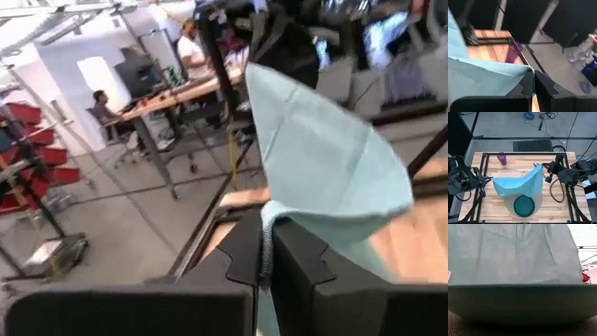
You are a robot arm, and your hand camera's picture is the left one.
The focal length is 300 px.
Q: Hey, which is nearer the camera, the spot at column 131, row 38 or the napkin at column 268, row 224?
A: the napkin at column 268, row 224
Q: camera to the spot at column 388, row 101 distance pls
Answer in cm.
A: 95.1 centimeters
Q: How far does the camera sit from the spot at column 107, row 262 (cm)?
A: 267.4 centimeters
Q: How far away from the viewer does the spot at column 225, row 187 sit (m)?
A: 3.131 meters
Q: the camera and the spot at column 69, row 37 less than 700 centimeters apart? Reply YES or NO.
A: YES
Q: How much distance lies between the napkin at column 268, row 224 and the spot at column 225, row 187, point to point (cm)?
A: 304.7 centimeters
